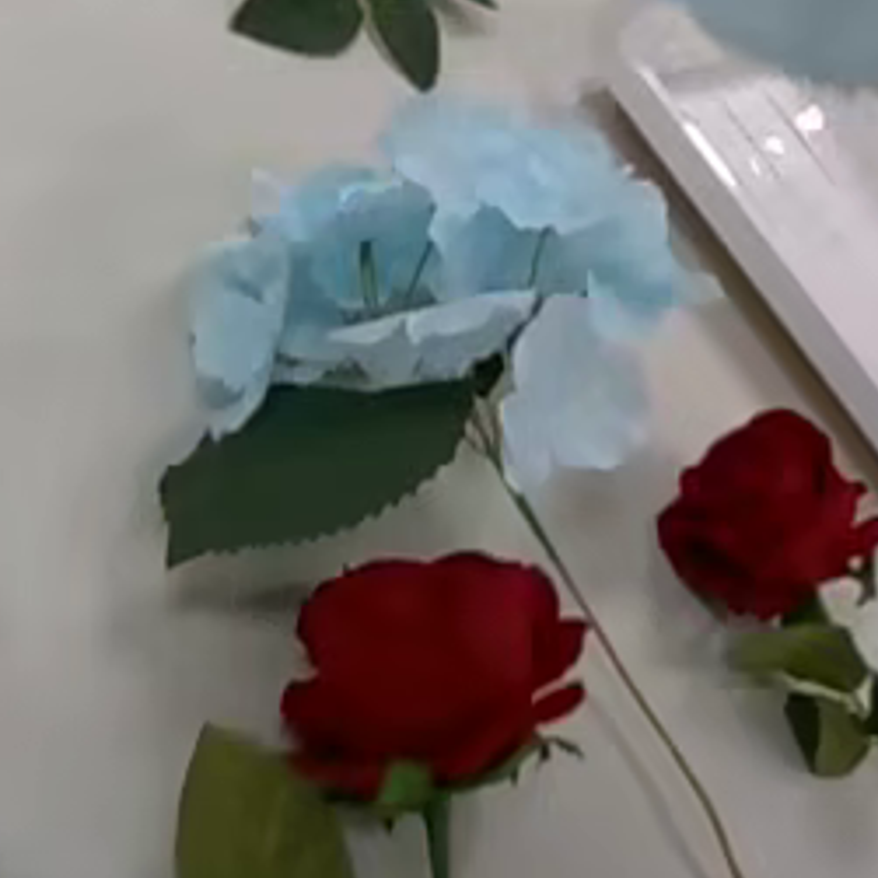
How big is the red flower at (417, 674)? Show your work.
True span ≈ 7.8 cm
Opposite edges: (289, 686), (575, 661)
Span in the image = √((575 − 289)² + (686 − 661)²) = 287 px
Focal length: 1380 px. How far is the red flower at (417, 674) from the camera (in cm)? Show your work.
Distance from the camera = focal length × true span / span in the image = 1380 × 7.8 / 287 = 37.5 cm
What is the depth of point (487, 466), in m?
0.500
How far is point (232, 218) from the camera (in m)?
0.488
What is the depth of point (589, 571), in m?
0.503
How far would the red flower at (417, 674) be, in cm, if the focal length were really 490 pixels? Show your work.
Distance from the camera = focal length × true span / span in the image = 490 × 7.8 / 287 = 13.3 cm
